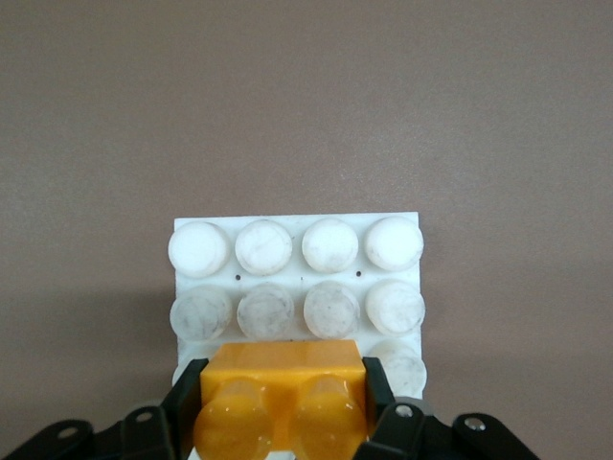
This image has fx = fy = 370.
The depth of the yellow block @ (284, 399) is 13.2 cm.
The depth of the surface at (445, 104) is 19.8 cm.
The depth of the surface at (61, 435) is 10.1 cm.
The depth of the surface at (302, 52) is 19.7 cm.
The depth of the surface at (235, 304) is 19.0 cm.
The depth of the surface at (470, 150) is 19.8 cm.
